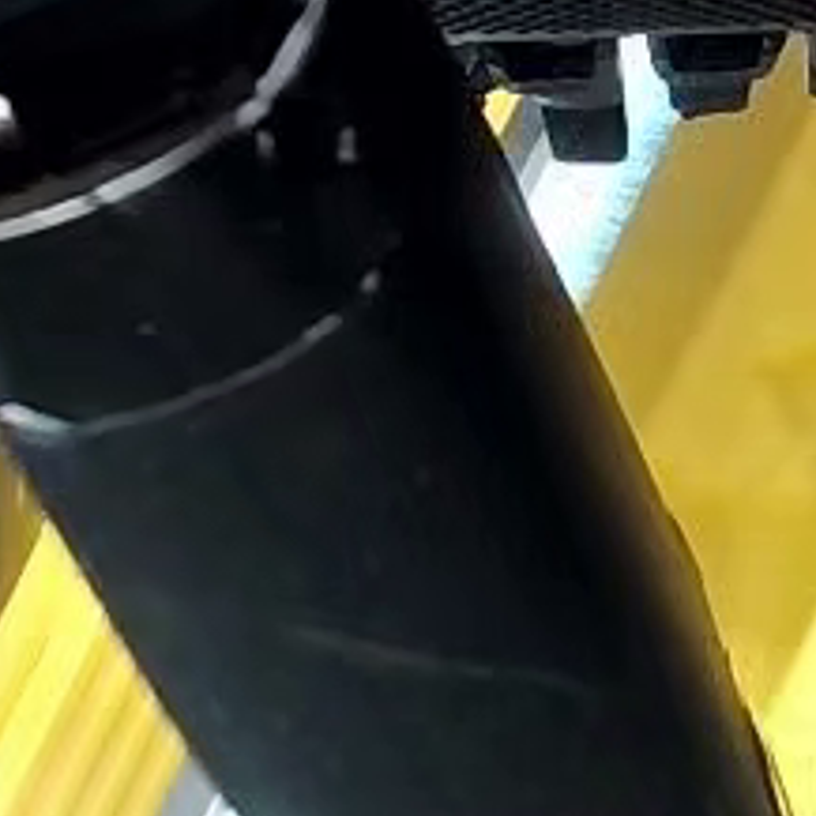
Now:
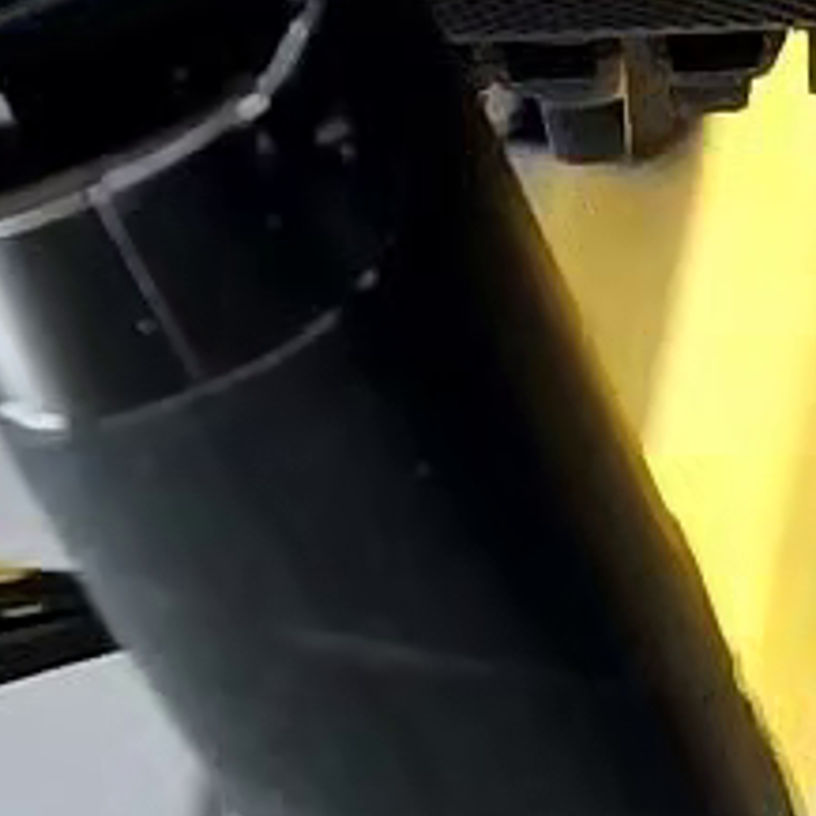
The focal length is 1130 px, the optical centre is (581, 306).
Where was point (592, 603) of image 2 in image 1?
on the gripper
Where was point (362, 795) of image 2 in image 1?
on the gripper
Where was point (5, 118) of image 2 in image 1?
on the gripper
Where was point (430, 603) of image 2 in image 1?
on the gripper
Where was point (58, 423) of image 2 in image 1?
on the gripper
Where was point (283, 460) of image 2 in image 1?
on the gripper
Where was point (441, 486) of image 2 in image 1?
on the gripper
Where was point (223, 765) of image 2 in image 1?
on the gripper
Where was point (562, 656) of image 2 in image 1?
on the gripper
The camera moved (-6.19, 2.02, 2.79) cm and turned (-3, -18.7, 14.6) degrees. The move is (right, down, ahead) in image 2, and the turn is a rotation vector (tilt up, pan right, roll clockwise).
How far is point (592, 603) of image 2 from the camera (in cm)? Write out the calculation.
Same point in image 1: it moves with the camera, so can't triangulate
Depth by eye ≈ 6.8 cm
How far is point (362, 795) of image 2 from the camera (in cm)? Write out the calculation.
Same point in image 1: it moves with the camera, so can't triangulate
Depth by eye ≈ 6.9 cm
